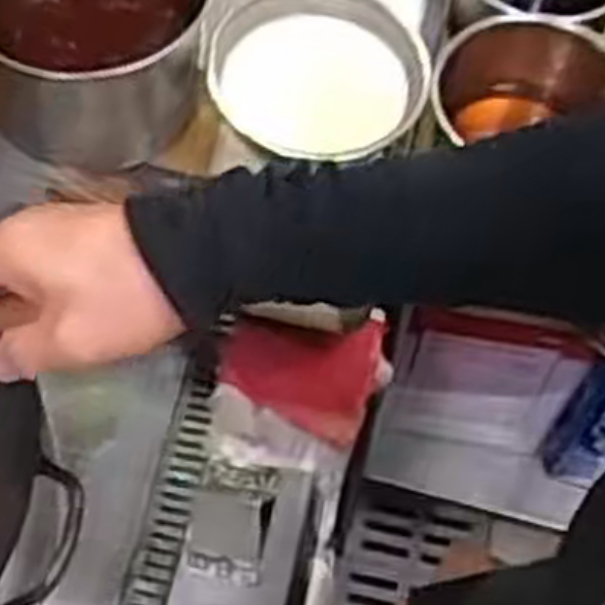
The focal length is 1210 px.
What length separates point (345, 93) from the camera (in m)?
0.951

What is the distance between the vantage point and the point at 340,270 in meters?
0.586

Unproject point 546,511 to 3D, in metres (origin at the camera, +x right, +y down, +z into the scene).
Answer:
(0.288, 0.248, 1.438)

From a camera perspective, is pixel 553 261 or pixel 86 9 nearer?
pixel 553 261

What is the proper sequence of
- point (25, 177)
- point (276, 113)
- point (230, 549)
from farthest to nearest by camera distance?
point (25, 177)
point (276, 113)
point (230, 549)

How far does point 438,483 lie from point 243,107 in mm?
683

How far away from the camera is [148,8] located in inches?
40.30

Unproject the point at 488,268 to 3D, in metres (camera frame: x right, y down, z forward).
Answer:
(0.089, -0.016, 0.592)

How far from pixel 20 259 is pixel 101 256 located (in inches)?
1.65

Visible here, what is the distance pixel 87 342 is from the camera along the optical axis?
0.547 m

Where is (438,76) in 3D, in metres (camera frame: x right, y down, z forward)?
(0.106, -0.176, 0.981)

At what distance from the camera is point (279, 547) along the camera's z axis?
835 millimetres

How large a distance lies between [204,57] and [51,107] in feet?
0.459

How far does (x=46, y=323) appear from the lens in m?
0.553

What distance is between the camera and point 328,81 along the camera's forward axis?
0.955 m

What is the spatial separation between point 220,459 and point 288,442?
0.171 feet

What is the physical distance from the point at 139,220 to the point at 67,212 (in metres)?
0.033

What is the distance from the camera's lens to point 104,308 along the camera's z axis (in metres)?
0.545

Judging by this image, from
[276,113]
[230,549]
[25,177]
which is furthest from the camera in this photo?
[25,177]

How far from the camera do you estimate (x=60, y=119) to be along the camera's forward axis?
1.012 m

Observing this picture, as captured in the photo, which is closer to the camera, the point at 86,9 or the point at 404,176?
the point at 404,176

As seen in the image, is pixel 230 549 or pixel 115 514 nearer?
pixel 230 549

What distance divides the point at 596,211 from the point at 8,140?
0.584m
